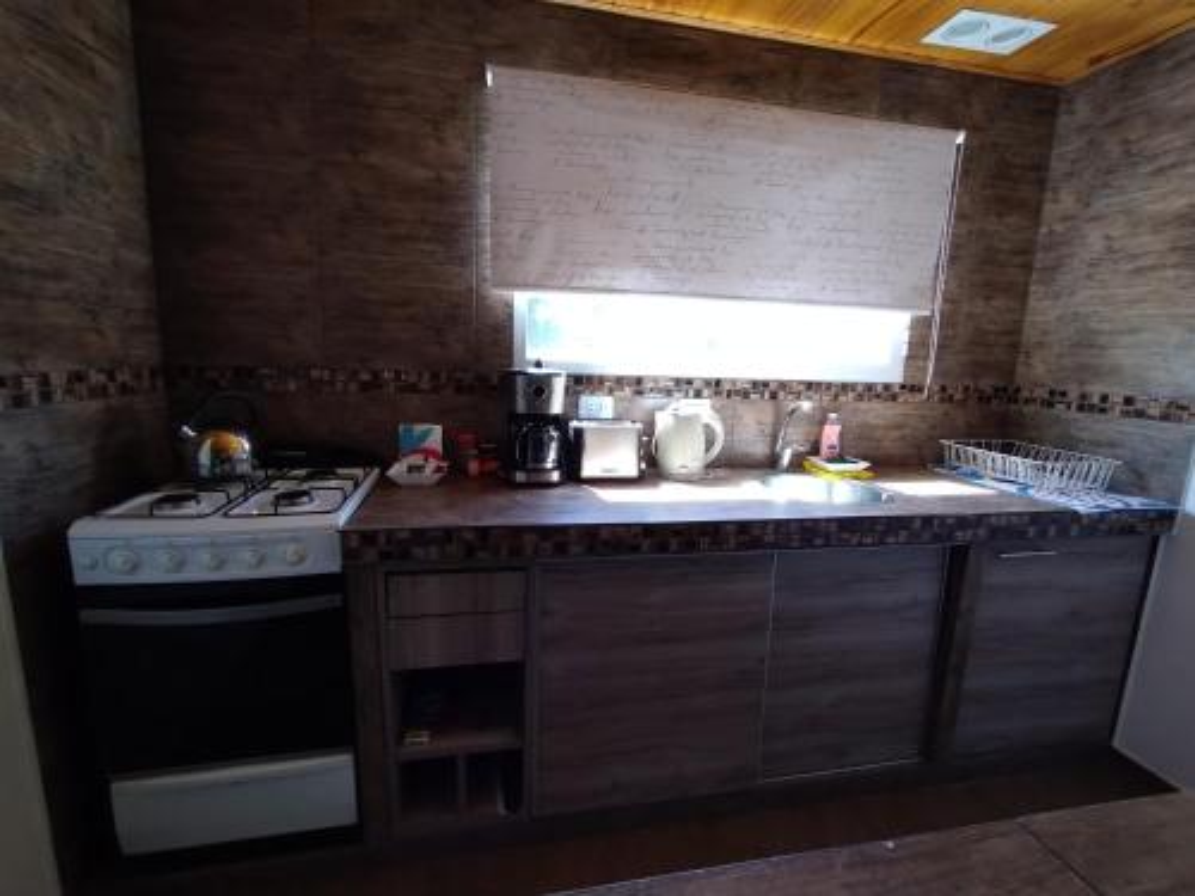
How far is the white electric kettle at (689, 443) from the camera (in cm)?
179.7
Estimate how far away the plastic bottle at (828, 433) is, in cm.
203.1
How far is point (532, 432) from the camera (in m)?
1.608
